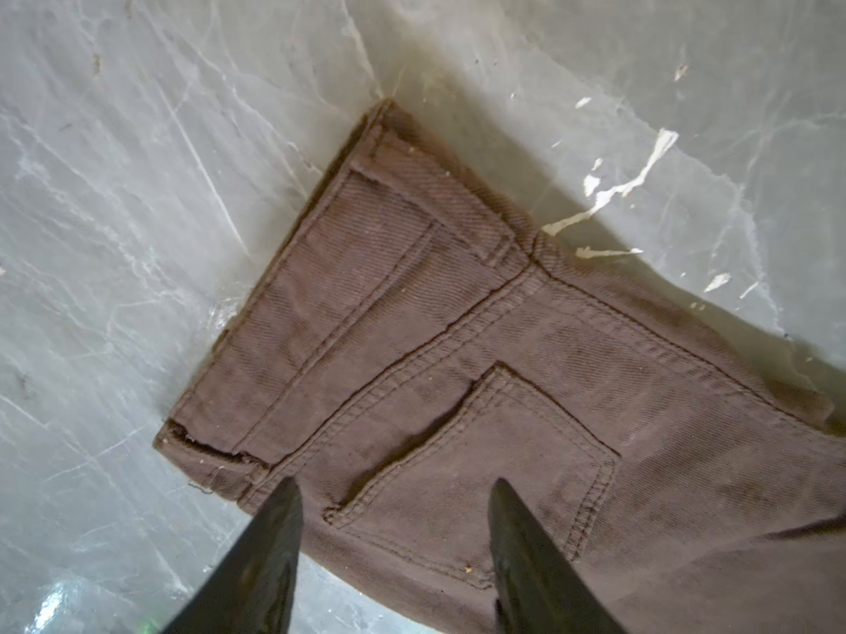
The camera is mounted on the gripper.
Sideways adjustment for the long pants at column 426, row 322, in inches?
0.7 inches to the right
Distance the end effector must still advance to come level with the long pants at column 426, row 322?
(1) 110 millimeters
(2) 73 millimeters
(2) 73 millimeters
